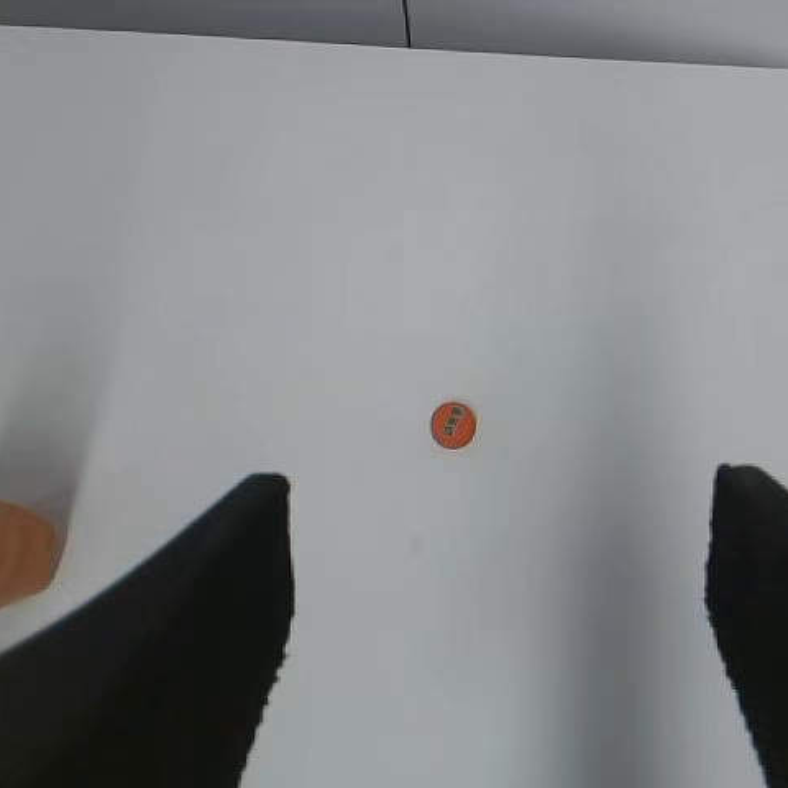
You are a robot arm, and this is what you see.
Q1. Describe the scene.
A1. A small, round orange-red object with dark markings sits on a plain white surface. Part of another orange object shows at the left edge. Two dark gripper fingers reach in from the bottom corners.

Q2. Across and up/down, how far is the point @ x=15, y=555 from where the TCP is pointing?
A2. Adjust 269 mm to the left and 212 mm down.

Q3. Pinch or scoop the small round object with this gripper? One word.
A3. Pinch

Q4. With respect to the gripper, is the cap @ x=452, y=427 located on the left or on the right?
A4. Looks like left.

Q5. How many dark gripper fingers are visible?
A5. There are two dark gripper fingers visible.

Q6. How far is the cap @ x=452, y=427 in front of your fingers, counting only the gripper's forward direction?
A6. Approximately 365 mm.

